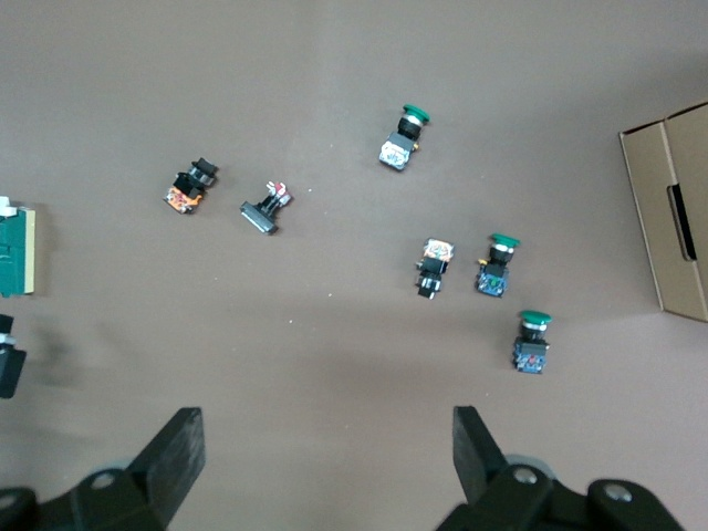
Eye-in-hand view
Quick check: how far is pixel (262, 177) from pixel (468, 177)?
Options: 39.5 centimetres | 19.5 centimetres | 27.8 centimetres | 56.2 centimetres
27.8 centimetres
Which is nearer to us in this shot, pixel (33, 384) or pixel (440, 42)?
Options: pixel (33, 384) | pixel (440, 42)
pixel (440, 42)
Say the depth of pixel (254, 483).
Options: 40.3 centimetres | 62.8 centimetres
62.8 centimetres
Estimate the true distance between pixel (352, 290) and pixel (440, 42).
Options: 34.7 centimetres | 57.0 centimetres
34.7 centimetres
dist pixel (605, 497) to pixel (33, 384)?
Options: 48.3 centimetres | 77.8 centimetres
77.8 centimetres
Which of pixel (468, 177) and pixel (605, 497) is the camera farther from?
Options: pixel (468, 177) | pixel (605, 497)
pixel (468, 177)
